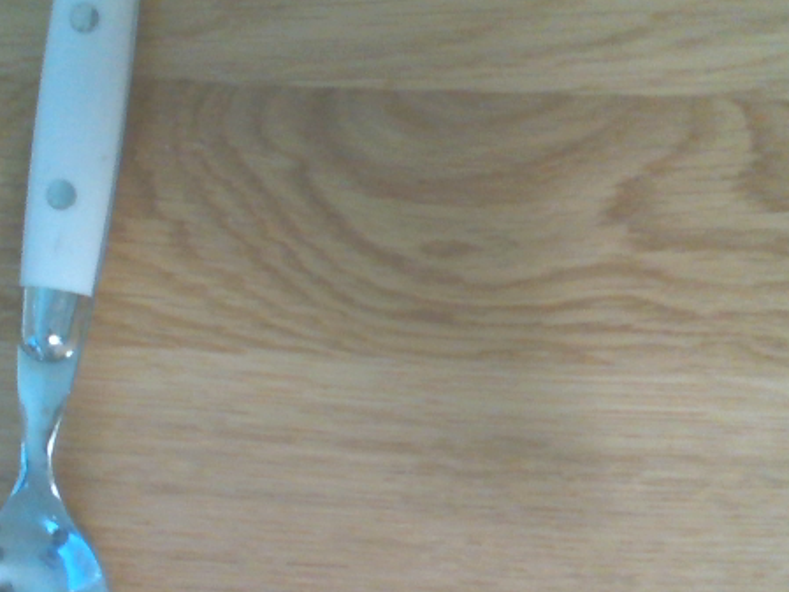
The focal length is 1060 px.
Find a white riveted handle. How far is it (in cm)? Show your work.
Pixel: (90, 43)
Edge pixels: (37, 104), (124, 116)
Apparent size = √((124 − 37)² + (116 − 104)²) = 88 px
Actual size ≈ 1.5 cm
Depth = focal length × actual size ÷ apparent size = 1060 × 1.5 ÷ 88 = 18.1 cm
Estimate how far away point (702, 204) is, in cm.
20.2
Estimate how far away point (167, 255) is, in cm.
20.3
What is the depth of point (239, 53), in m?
0.20
